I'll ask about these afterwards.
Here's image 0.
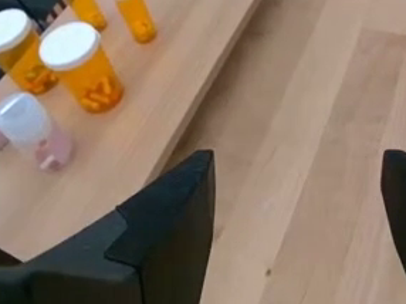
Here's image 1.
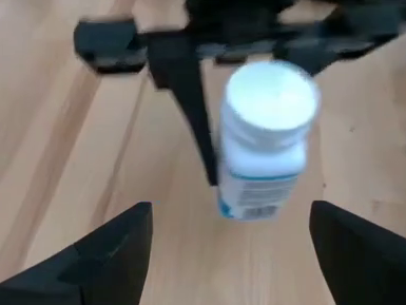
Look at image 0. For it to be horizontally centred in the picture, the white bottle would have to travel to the right.
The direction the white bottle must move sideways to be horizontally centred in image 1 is left.
